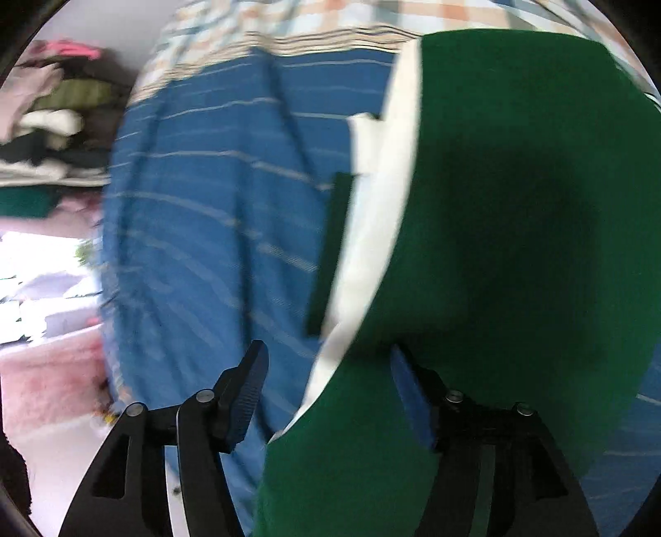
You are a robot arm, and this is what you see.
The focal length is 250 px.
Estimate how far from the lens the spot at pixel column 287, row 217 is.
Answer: About 15.4 cm.
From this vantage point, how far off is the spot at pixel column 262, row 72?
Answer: About 15.2 cm.
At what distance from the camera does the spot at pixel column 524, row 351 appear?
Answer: About 10.3 cm.
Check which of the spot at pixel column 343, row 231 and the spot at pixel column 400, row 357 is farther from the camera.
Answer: The spot at pixel column 343, row 231.
